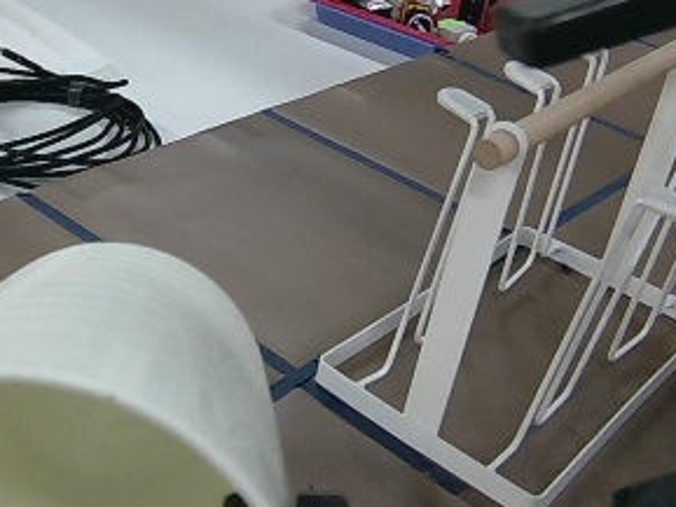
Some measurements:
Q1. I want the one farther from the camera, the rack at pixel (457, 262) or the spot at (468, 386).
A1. the spot at (468, 386)

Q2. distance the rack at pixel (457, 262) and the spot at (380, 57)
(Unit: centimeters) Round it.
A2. roughly 74 centimeters

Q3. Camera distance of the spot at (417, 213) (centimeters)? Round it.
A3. roughly 76 centimeters

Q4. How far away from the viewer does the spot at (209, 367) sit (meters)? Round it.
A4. roughly 0.17 meters

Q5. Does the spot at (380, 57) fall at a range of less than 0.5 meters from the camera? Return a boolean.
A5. false

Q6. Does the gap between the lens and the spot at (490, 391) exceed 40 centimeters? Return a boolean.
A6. true

